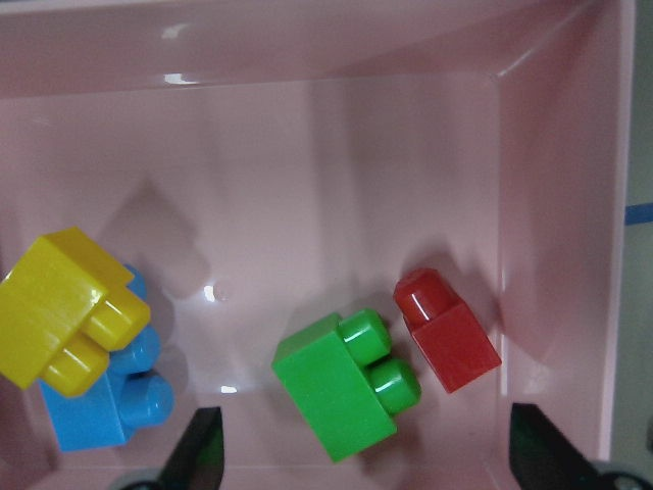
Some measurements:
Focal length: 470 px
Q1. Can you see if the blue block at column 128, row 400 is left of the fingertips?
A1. yes

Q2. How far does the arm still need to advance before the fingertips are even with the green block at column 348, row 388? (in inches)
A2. about 2.9 in

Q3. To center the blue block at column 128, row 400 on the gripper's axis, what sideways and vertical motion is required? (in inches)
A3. left: 4.6 in, down: 1.1 in

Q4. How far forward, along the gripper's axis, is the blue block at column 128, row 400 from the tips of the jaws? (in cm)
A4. about 8.1 cm

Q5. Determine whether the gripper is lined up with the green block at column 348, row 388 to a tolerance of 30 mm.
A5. yes

